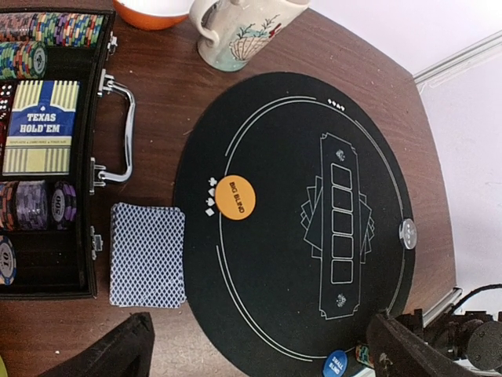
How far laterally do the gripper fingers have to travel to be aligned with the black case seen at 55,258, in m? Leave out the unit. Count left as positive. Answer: +0.179
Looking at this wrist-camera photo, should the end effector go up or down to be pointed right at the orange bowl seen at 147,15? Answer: up
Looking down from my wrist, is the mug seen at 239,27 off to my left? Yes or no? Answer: yes
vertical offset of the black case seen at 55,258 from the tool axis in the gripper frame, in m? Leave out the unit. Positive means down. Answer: +0.037
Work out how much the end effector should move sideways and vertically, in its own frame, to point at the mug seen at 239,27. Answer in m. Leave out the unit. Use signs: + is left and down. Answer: (+0.025, -0.147)
